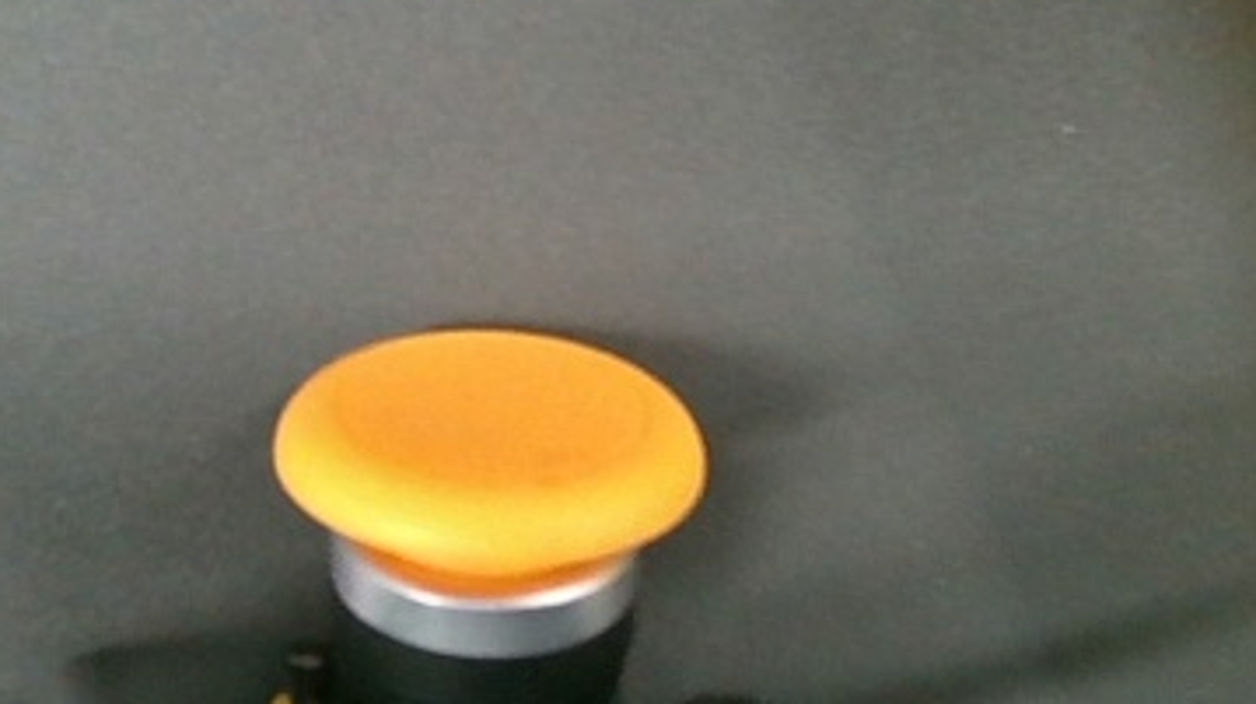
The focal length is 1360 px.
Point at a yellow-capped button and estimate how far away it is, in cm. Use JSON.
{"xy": [495, 460], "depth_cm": 11.9}
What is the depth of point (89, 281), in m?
0.143
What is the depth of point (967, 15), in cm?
13.1
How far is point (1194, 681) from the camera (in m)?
0.151
